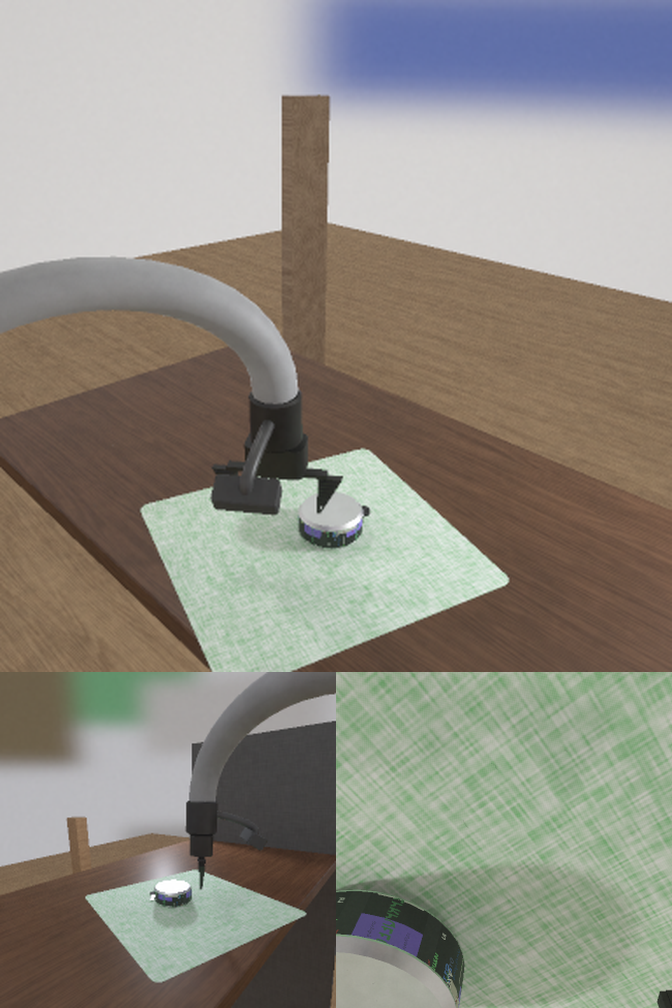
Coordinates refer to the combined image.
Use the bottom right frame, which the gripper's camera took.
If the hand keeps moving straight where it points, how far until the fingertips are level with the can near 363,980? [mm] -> 36
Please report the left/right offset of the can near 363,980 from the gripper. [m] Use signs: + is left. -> 0.049
